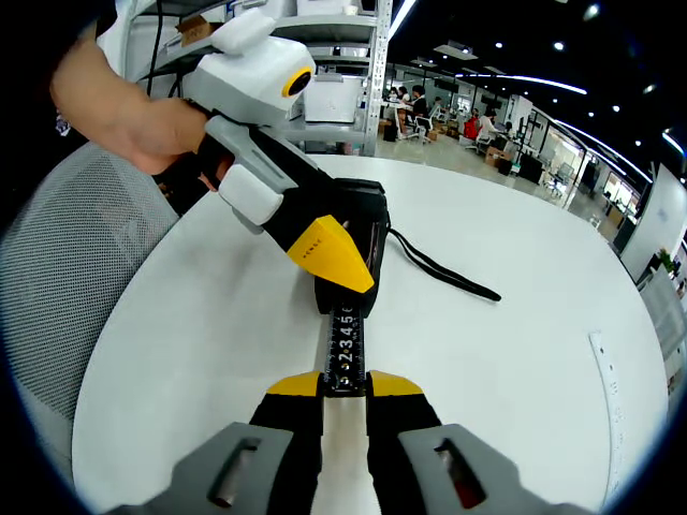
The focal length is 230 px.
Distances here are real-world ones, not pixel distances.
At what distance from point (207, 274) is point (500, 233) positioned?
383 millimetres

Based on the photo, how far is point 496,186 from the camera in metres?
0.45

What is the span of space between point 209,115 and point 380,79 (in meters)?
0.85

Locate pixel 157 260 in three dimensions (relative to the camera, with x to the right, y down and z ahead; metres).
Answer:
(-0.225, -0.007, 0.199)

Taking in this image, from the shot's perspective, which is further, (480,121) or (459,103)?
(459,103)

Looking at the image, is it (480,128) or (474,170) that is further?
(480,128)

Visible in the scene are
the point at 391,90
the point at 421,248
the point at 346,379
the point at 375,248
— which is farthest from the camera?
the point at 391,90

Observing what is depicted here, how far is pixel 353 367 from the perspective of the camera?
0.384 feet

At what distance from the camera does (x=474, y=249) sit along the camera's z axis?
248mm

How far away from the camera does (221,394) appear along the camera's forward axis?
11.7cm

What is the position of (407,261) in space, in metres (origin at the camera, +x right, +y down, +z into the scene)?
(0.060, -0.005, 0.222)

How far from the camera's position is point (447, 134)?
4.52 metres

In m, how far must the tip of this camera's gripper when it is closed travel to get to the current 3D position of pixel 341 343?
0.02

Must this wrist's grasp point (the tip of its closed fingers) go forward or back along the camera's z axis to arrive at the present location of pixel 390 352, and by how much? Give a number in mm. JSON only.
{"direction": "forward", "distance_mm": 27}

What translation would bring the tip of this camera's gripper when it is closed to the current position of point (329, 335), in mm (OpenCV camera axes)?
(-15, -19, 10)

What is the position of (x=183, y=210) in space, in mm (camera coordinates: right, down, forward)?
(-262, -88, 286)

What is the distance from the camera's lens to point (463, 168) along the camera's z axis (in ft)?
9.74

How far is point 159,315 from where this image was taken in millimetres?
150

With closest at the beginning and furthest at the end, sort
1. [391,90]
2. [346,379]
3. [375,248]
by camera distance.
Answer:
[346,379] → [375,248] → [391,90]

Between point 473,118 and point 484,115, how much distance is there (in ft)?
1.83

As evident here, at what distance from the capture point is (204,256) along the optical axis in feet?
0.69

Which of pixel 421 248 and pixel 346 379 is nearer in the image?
pixel 346 379

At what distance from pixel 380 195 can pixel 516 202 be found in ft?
1.49

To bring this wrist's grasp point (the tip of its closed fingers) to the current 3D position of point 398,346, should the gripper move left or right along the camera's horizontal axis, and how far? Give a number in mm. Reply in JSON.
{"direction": "right", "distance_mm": 34}

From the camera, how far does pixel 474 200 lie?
35.7 centimetres

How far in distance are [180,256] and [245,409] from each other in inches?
7.27

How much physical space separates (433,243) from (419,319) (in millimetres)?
109
